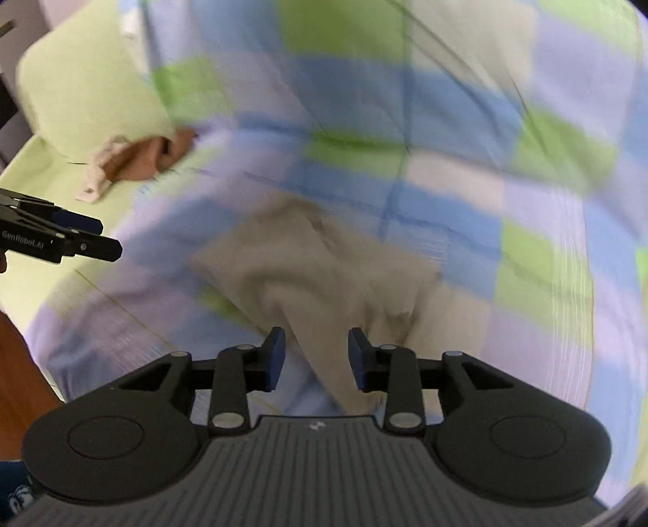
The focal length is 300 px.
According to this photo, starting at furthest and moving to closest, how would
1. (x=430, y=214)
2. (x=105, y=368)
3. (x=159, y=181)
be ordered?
1. (x=159, y=181)
2. (x=430, y=214)
3. (x=105, y=368)

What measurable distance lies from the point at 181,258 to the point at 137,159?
38.3 cm

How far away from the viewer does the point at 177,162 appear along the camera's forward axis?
0.57 m

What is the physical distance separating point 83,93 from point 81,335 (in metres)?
0.60

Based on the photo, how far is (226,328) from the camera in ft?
1.20

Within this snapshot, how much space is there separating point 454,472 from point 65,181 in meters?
1.06

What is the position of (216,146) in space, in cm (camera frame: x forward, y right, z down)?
(56.2, -19.9, -23.4)

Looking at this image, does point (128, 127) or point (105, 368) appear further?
point (128, 127)

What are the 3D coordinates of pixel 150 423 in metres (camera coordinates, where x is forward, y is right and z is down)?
(0.051, -0.035, 0.034)

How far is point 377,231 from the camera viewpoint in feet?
1.42

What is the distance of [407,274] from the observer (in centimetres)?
38.6

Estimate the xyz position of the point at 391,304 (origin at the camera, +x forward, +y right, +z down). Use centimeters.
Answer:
(36.5, 9.5, 5.3)

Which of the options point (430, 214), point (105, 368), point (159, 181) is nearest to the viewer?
point (105, 368)

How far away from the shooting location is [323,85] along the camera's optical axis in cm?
42.4

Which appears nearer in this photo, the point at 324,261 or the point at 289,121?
the point at 324,261

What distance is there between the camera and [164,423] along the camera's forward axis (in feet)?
0.17

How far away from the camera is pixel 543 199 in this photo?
1.409ft

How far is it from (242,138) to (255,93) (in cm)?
10.9

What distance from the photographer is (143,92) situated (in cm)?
48.5

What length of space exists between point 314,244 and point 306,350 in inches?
6.12

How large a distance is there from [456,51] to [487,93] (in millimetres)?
75

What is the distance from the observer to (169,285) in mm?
409

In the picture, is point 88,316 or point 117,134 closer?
point 88,316
